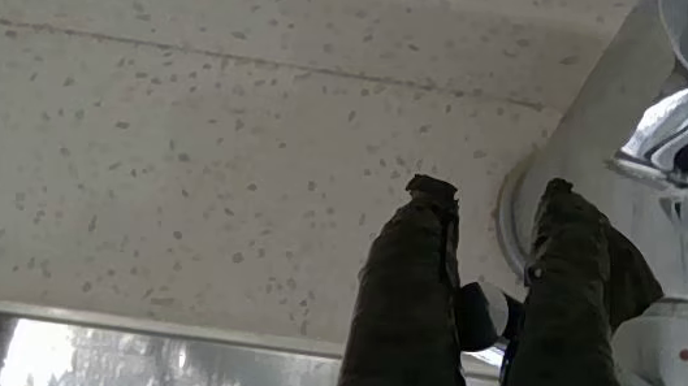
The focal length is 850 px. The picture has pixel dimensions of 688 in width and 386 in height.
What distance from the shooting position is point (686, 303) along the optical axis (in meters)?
0.193

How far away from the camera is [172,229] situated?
0.867 ft

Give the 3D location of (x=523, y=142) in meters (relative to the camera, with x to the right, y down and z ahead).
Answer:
(0.061, -0.017, 0.290)

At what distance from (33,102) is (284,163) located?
8.1 cm

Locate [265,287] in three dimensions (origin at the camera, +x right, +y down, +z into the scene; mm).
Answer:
(-24, 30, 260)

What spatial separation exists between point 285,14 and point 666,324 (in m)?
0.158

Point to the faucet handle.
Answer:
(477, 312)

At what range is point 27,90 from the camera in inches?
10.88

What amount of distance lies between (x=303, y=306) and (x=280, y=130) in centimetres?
6.0

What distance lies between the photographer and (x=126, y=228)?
0.263 m

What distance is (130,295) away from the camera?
0.255 m

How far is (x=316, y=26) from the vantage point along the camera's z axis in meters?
0.284

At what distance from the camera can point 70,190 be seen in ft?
0.871

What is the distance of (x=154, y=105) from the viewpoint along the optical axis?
11.02 inches

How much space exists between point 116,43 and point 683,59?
180 millimetres
